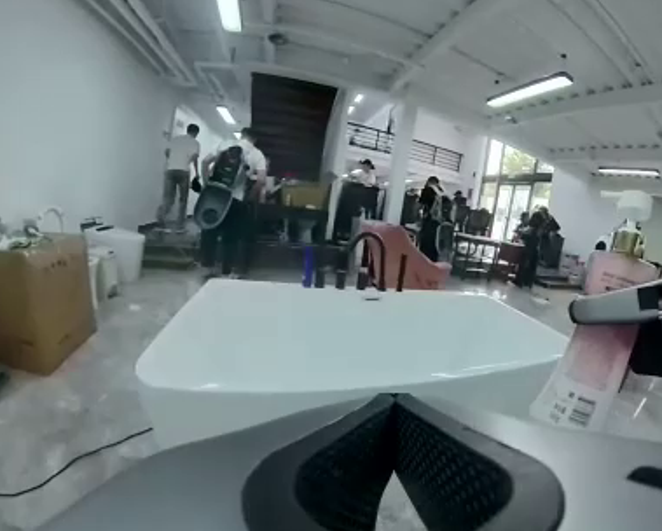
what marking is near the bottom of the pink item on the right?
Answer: a barcode
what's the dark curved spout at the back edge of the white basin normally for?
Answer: It's a faucet, used to run water into the tub.
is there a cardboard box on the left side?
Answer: yes, there is
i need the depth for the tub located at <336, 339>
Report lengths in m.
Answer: 1.2
